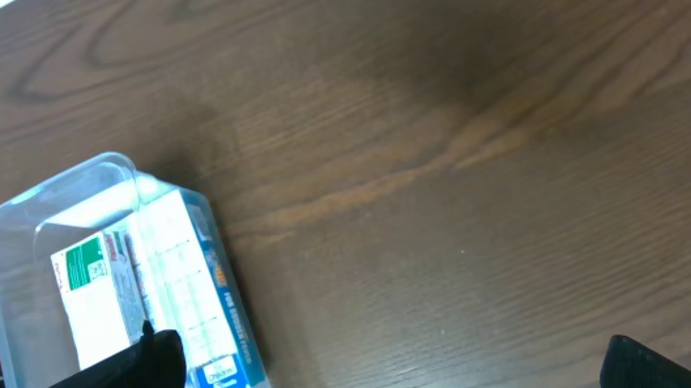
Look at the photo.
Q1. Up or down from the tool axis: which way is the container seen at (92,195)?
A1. down

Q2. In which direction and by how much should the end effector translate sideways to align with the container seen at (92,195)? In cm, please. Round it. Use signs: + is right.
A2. -22

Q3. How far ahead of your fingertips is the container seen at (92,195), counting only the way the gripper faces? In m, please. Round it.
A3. 0.21

